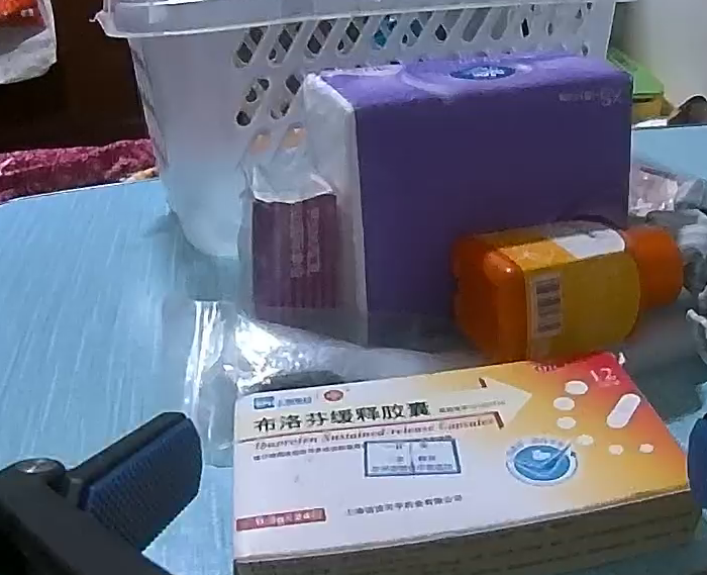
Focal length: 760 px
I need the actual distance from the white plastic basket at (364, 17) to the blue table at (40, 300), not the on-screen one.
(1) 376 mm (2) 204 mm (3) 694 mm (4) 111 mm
2
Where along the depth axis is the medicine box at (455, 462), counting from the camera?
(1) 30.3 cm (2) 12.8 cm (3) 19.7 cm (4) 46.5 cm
3
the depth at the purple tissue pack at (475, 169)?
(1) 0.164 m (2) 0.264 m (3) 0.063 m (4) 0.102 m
2
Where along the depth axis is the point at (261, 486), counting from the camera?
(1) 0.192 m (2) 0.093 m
1
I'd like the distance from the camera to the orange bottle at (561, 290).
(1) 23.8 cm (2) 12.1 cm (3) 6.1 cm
1
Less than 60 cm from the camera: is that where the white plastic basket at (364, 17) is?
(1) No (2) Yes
2
